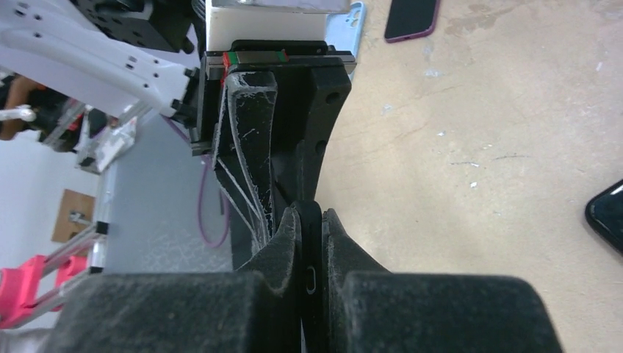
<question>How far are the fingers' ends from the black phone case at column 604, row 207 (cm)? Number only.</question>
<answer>25.2</answer>
